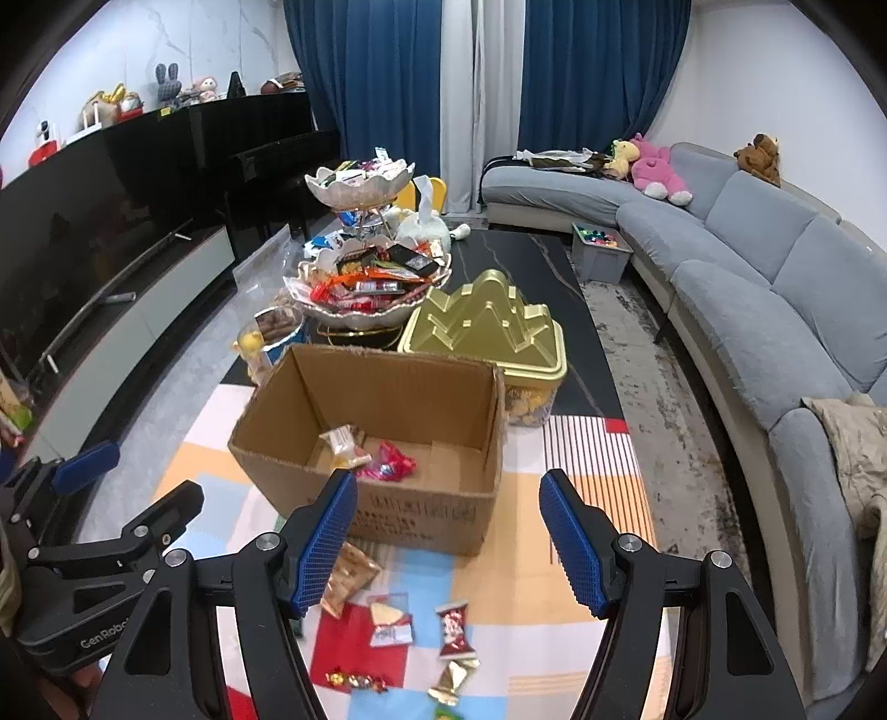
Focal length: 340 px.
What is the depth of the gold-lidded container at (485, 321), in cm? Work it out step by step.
True size ~ 18.9 cm
Edge pixels: (427, 297), (560, 383)
Size in pixels = sqrt((560 - 427)**2 + (383 - 297)**2) = 158 px
Distance from the camera = focal length * true size / size in pixels = 340 * 18.9 / 158 = 40.7 cm
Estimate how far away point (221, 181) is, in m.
1.192
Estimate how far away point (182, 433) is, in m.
0.919
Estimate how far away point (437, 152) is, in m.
2.015
